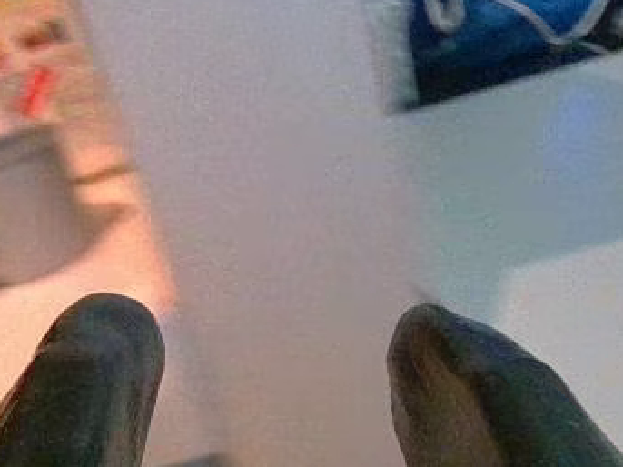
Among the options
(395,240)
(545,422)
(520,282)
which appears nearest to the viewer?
(545,422)

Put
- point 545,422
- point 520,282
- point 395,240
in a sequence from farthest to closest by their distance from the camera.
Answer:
point 520,282
point 395,240
point 545,422

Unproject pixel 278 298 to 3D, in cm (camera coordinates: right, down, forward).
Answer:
(-1.2, 2.4, 27.5)

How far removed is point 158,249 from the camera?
261 mm

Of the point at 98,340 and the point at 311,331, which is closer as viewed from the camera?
the point at 98,340

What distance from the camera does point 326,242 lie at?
269mm

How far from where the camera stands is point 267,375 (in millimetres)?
288

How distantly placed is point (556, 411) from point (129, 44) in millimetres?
190

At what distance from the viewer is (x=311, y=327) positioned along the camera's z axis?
283mm

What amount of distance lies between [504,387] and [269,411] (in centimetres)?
22.9

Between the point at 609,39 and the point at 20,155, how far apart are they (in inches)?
33.03

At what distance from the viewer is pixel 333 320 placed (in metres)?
0.283

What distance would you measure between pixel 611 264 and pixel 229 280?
26.6 centimetres

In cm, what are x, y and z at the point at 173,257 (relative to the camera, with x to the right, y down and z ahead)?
(-4.9, 0.9, 26.1)

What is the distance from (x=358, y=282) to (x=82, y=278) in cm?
19.1

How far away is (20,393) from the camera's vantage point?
0.232ft

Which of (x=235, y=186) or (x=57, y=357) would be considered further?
(x=235, y=186)

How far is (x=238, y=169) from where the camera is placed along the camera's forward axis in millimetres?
252

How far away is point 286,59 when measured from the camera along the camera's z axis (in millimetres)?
239

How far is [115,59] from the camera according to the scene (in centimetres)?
23.0

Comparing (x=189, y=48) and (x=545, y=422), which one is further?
(x=189, y=48)

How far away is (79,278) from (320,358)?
177 millimetres

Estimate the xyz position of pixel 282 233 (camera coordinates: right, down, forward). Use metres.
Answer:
(-0.011, 0.000, 0.265)
